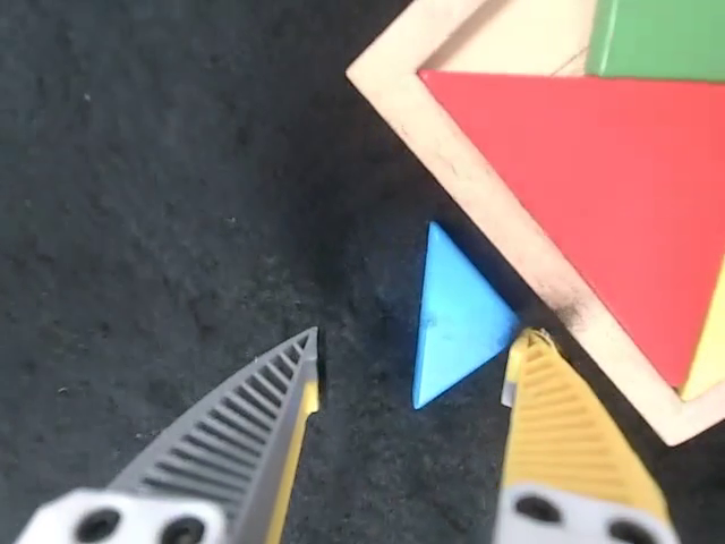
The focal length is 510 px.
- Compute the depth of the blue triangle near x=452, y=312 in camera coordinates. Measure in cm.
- About 12.1 cm.
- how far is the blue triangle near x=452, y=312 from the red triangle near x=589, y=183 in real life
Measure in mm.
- About 40 mm.
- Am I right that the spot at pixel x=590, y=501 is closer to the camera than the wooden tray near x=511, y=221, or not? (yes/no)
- Yes.
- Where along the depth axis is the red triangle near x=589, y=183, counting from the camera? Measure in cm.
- About 10.8 cm.
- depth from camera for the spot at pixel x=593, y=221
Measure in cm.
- About 11.1 cm.
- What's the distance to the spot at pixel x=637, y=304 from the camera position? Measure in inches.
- About 4.6 in.
